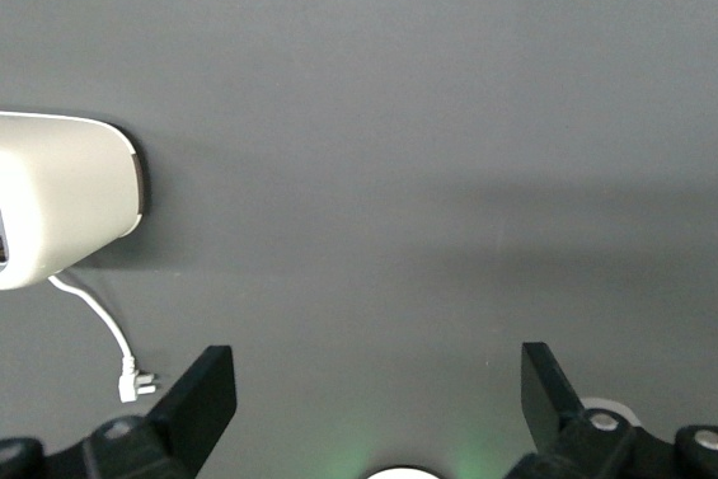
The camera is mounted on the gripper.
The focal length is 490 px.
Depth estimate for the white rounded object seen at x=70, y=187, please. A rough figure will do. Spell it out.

Forty-four centimetres.

